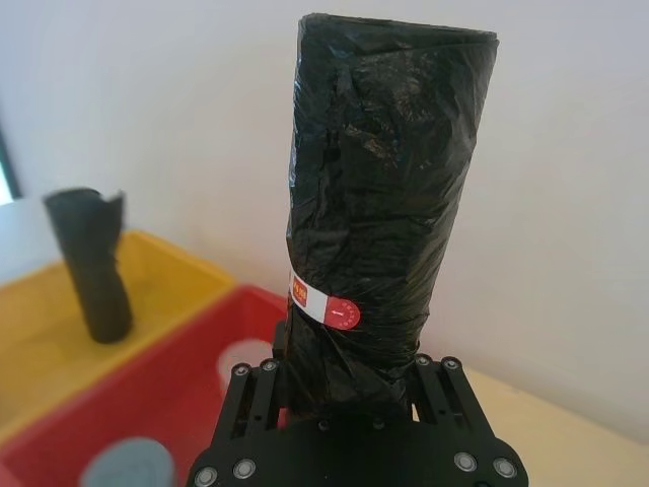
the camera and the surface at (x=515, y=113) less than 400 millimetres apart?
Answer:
yes
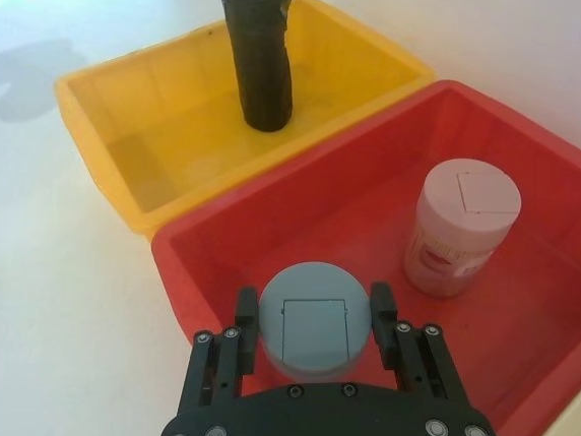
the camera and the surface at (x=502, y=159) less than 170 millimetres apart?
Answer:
no
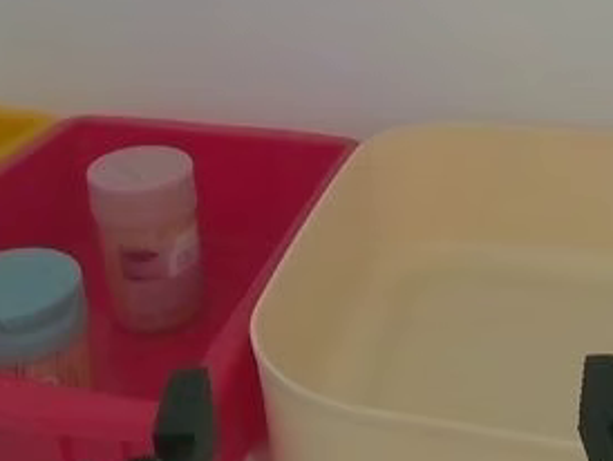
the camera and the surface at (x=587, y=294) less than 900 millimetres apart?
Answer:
yes
